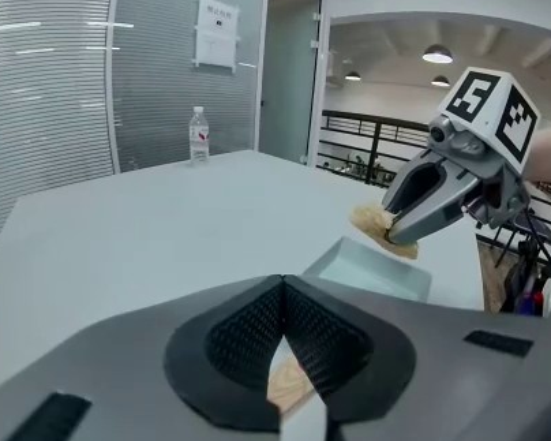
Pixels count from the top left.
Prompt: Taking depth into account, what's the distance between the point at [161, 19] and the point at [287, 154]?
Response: 1593mm.

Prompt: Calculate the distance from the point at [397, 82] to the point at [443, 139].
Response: 3053mm.

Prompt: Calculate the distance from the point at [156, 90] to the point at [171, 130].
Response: 227mm.

